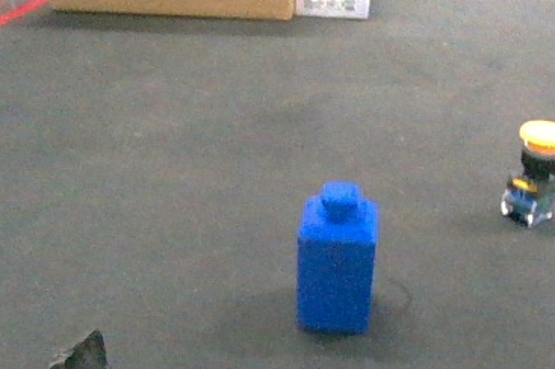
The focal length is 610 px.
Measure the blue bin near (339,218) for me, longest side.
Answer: roughly 9.8 centimetres
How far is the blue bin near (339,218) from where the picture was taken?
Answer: roughly 36.4 centimetres
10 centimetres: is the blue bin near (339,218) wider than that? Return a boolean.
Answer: false
